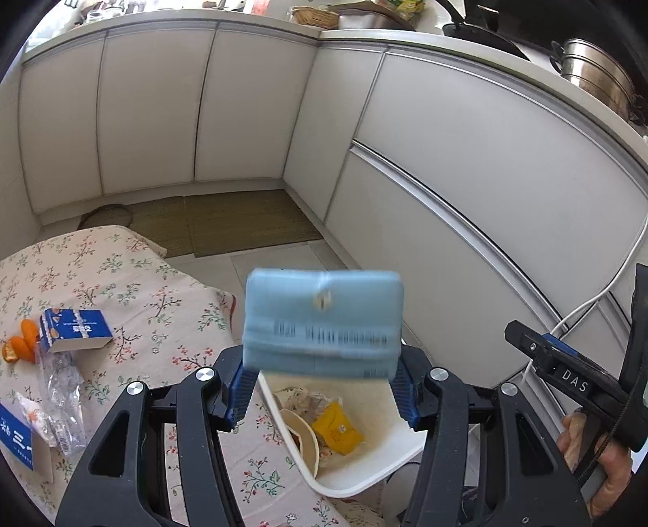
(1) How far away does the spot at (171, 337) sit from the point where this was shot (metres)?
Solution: 0.265 meters
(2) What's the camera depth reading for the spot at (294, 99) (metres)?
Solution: 0.839 meters
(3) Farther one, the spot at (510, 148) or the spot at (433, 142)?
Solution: the spot at (433, 142)
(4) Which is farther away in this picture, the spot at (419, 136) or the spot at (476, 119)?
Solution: the spot at (419, 136)
